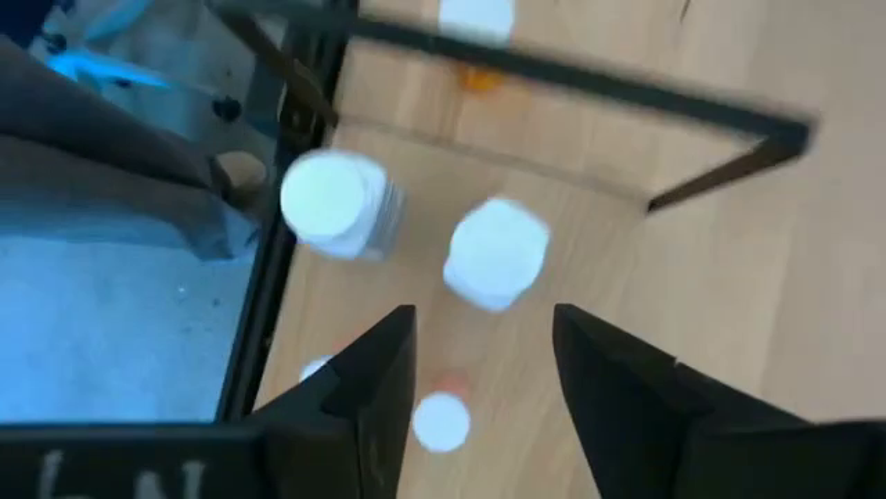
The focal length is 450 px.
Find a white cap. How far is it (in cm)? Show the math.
Position in the image: (440, 416)
Edges: (420, 443), (461, 402)
Size in pixels = √((461 − 420)² + (443 − 402)²) = 58 px
Physical size ≈ 2.7 cm
Depth = focal length × physical size / size in pixels = 450 × 2.7 / 58 = 20.9 cm
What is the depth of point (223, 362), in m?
1.166
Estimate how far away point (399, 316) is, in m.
0.096
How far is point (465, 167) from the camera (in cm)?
27.8
